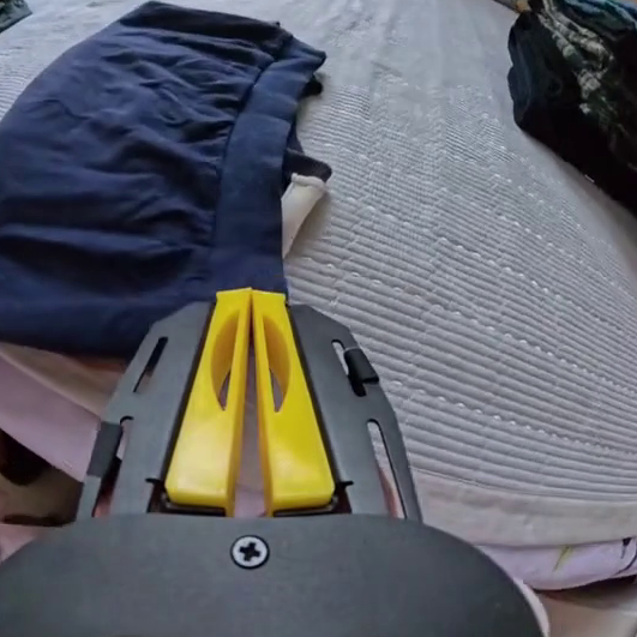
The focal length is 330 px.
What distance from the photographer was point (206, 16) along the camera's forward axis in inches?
11.93

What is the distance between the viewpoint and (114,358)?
0.187 meters

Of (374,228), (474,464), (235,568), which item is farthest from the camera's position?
(374,228)

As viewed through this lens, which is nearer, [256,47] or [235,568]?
[235,568]

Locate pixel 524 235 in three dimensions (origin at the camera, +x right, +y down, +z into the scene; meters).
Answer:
(0.217, -0.079, 0.313)

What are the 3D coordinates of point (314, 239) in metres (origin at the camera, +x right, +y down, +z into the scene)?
(-0.002, -0.059, 0.249)

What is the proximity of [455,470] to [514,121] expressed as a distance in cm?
48.4

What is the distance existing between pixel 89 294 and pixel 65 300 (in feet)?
0.054

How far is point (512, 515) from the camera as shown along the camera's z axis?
0.214 meters

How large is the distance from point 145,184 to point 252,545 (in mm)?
227

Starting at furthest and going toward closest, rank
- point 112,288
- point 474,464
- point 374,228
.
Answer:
point 374,228 > point 474,464 > point 112,288

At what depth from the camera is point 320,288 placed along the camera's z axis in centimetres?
23.8

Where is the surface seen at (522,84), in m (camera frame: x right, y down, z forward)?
(0.354, -0.361, 0.419)

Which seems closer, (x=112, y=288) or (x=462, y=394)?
(x=112, y=288)

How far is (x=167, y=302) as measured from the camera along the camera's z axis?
0.588 ft

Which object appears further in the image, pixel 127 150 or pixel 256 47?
pixel 256 47

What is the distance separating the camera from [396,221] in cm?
27.3

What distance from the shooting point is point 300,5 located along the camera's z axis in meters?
0.441

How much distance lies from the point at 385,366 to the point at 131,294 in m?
0.172

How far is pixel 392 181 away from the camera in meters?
0.295

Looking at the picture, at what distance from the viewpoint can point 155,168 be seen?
0.206 m

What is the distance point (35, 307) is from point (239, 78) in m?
0.271

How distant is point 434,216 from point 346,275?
0.111m
